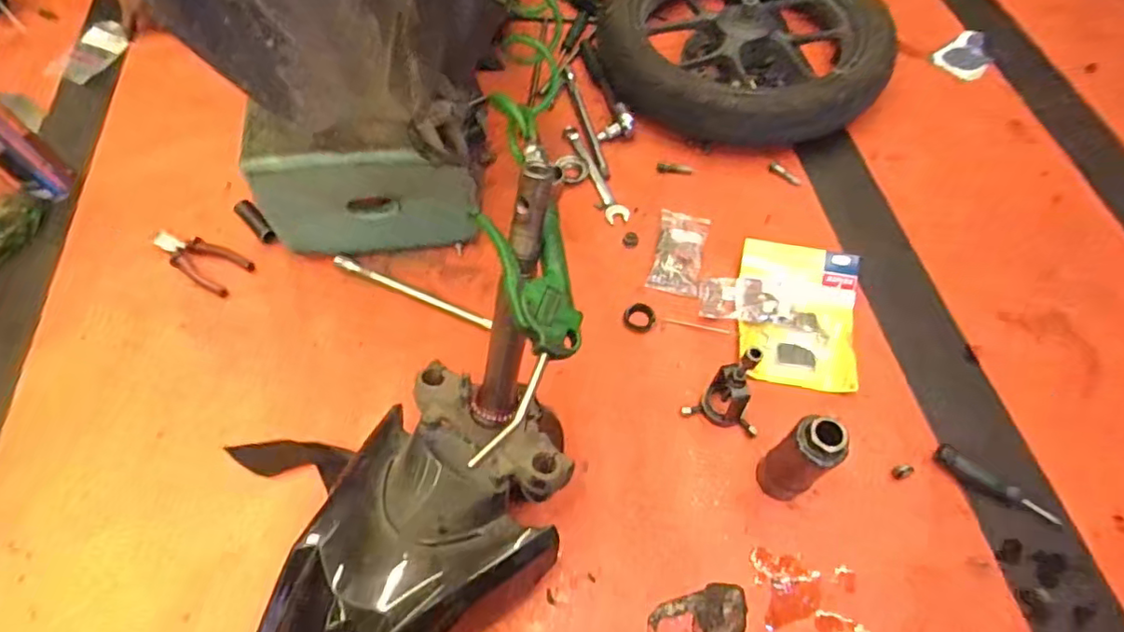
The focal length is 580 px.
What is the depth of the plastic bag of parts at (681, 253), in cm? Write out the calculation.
Edges: (686, 214), (669, 293)
True span parallel to the image plane ≈ 11.2 cm
Span in the image = √((686 − 669)² + (293 − 214)²) = 81 px
Depth = focal length × true span / span in the image = 580 × 11.2 / 81 = 80.2 cm
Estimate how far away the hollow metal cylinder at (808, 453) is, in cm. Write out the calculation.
Edges: (766, 495), (839, 422)
True span parallel to the image plane ≈ 10.5 cm
Span in the image = √((839 − 766)² + (495 − 422)²) = 103 px
Depth = focal length × true span / span in the image = 580 × 10.5 / 103 = 59.1 cm
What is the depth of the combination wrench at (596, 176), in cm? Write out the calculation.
Edges: (565, 128), (625, 222)
True span parallel to the image plane ≈ 17.1 cm
Span in the image = √((625 − 565)² + (222 − 128)²) = 112 px
Depth = focal length × true span / span in the image = 580 × 17.1 / 112 = 88.6 cm
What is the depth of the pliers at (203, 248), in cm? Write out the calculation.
Edges: (152, 240), (255, 270)
True span parallel to the image plane ≈ 14.7 cm
Span in the image = √((255 − 152)² + (270 − 240)²) = 107 px
Depth = focal length × true span / span in the image = 580 × 14.7 / 107 = 79.7 cm
